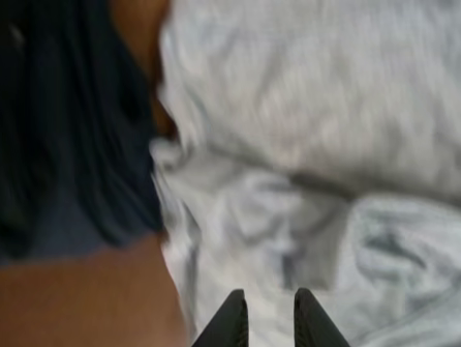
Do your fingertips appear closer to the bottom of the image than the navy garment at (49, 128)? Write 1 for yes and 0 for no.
1
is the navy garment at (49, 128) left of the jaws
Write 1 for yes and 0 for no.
1
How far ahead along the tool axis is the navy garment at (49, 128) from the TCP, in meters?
0.125 m
